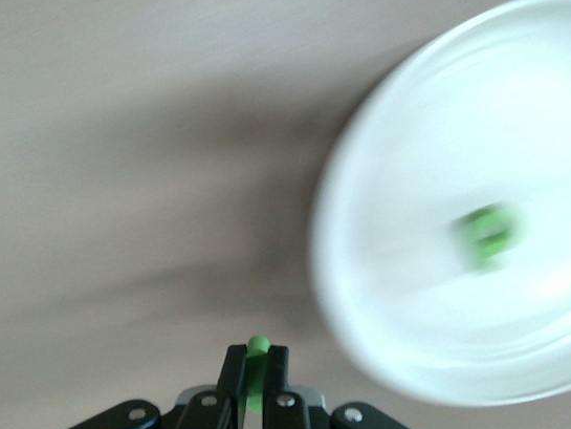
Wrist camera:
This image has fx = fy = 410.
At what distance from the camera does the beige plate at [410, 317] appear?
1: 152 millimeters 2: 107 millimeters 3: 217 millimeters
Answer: 3
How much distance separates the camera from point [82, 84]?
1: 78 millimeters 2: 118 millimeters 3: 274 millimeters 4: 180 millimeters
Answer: 4
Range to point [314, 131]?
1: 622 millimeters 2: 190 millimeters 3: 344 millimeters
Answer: 2
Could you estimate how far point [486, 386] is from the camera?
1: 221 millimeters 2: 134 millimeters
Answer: 1
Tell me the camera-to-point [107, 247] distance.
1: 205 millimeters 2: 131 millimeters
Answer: 1
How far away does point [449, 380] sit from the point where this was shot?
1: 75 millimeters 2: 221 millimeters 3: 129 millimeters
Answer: 2
